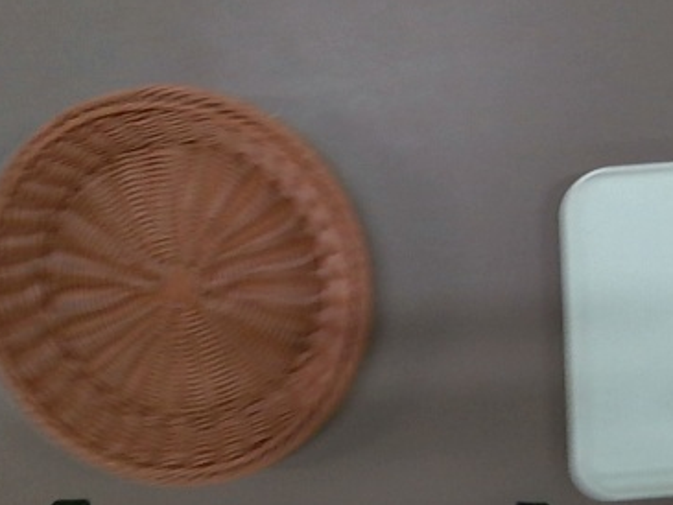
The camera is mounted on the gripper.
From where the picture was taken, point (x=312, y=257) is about 21.6 in away.
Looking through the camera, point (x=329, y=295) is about 21.2 in away.
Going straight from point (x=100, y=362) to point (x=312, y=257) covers 7.5 in.
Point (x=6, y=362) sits 21.3 in from the camera.
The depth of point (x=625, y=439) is 22.1 in.
